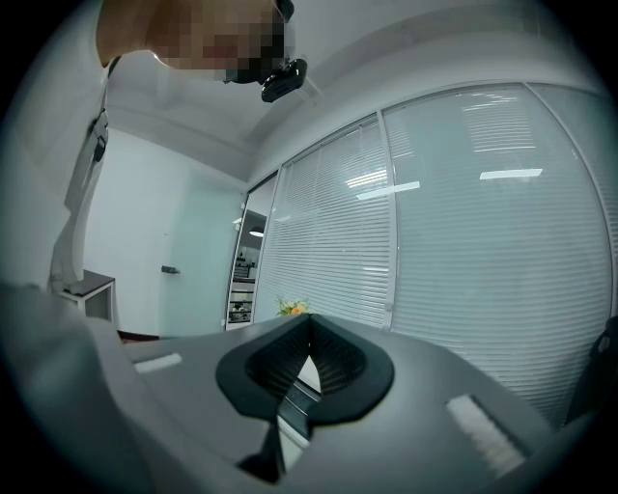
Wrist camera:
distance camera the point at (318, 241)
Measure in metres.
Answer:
0.880 m
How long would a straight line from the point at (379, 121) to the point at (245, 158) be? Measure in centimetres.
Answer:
219.9 cm
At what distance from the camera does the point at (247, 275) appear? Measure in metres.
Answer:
2.227 m
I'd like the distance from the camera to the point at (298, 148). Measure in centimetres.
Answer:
130.9 cm
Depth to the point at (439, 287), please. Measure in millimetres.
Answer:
408 mm
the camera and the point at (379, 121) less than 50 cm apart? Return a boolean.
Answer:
false
